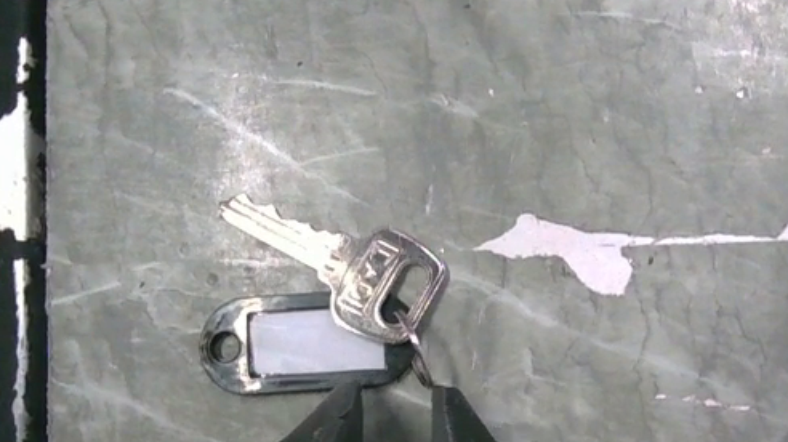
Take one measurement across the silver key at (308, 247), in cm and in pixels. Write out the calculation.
Real span ≈ 5.4 cm
Edges: (223, 204), (432, 309)
Apparent span = sqrt((432 - 223)^2 + (309 - 204)^2) = 234 px
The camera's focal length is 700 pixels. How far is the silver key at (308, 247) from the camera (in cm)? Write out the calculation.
Depth = focal length * real span / apparent span = 700 * 5.4 / 234 = 16.2 cm
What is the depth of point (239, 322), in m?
0.159
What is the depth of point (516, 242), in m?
0.155
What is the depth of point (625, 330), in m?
0.152
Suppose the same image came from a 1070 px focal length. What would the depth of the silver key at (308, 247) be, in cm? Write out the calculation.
Depth = focal length * real span / apparent span = 1070 * 5.4 / 234 = 24.7 cm
